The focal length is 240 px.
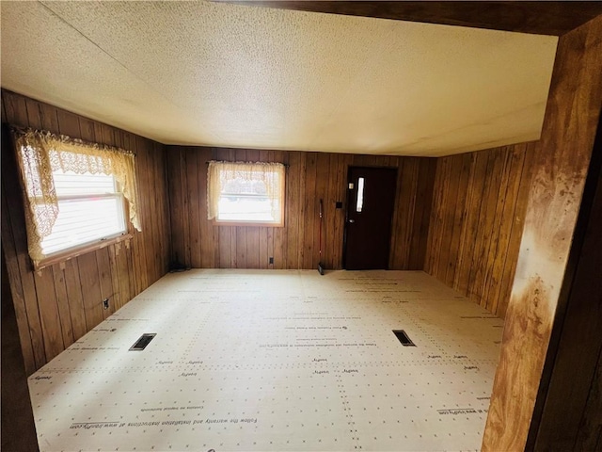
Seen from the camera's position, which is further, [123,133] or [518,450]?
[123,133]

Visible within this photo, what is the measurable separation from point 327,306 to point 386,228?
204 centimetres

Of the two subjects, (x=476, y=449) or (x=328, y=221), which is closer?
(x=476, y=449)

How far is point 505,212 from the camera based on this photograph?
285cm

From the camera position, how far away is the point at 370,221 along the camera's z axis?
4312 millimetres

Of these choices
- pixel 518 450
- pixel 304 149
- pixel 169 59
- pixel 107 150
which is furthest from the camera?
pixel 304 149

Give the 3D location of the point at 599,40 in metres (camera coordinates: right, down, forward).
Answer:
(0.70, -0.44, 0.57)

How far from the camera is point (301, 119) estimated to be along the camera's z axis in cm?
201

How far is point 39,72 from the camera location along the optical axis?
1.32 m

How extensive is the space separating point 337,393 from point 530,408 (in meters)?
1.30

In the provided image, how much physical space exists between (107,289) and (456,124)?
3772mm

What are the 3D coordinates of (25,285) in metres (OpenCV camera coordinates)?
(-2.02, 0.44, 1.77)

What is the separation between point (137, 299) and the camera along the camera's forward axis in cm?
305

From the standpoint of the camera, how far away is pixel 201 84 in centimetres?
137

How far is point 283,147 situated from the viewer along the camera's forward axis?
3648mm

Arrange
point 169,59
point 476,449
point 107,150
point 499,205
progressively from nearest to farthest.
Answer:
point 169,59 < point 476,449 < point 107,150 < point 499,205

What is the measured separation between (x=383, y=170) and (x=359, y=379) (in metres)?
3.31

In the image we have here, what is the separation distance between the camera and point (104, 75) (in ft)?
4.30

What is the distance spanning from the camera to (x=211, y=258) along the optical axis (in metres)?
4.20

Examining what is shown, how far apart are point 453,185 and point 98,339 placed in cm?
488

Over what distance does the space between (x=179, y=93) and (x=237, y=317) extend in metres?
2.23

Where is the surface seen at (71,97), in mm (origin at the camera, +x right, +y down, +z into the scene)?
(-1623, -906, 1703)

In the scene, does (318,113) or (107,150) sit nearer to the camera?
(318,113)
